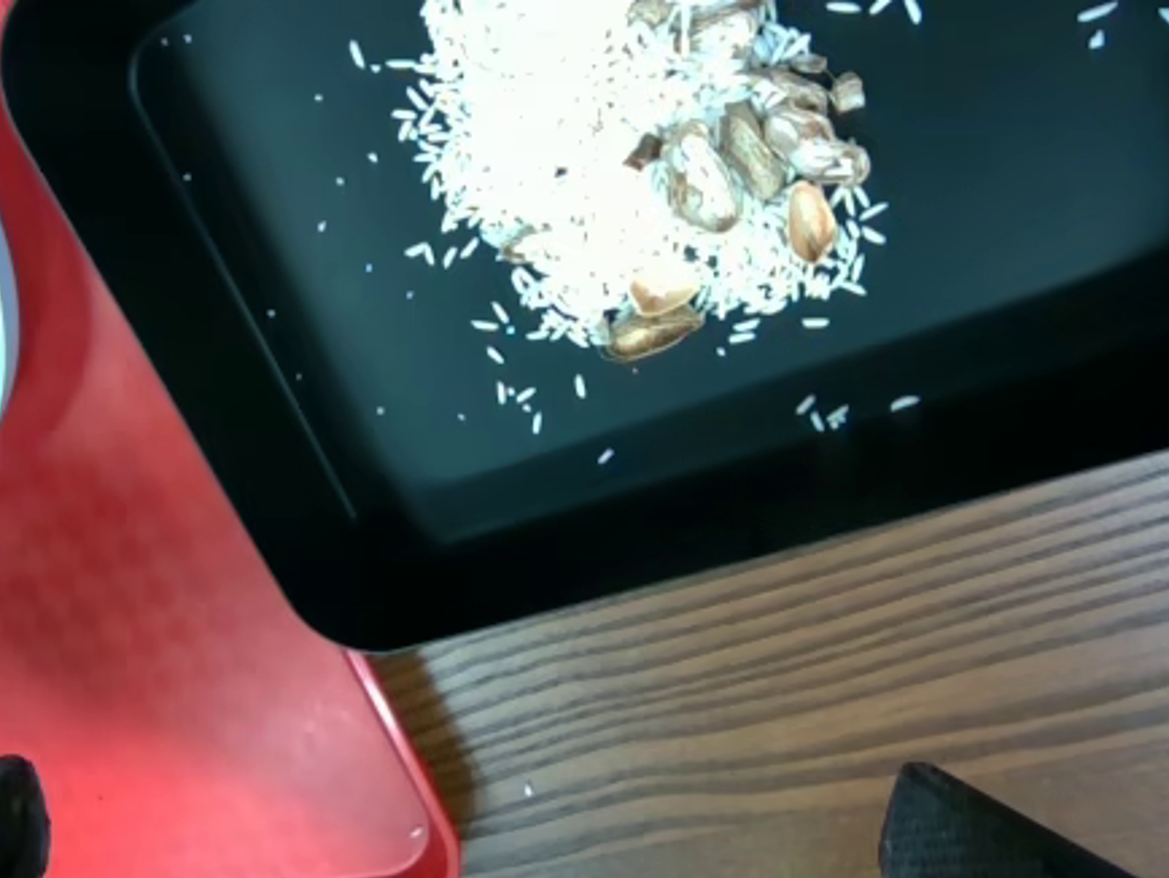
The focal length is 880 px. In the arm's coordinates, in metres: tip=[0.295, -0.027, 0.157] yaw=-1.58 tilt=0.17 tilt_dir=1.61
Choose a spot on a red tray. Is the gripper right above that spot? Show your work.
Red tray: pixel (60, 628)
Where the gripper would land: (568, 361)
Gap right in the picture: about -0.184 m
Gap up in the picture: about -0.116 m
Picture right, in the arm's axes = (cos(yaw), sin(yaw)) = (cos(-1.58), sin(-1.58)) = (-0.009, -1.000)
Picture up, in the arm's axes = (-sin(yaw), cos(yaw)) = (1.000, -0.009)
Move = gap right * picture right + gap up * picture up = -0.184 * (-0.009, -1.000) + (-0.116) * (1.000, -0.009) = (-0.114, 0.185) m
Goal = tip + move = (0.295, -0.027) + (-0.114, 0.185) = (0.181, 0.158) m
Distance to move = sqrt((-0.114)^2 + 0.185^2) = 0.217 m
Lined up (within 0.02 m)? 0.217 >= 0.02, so no
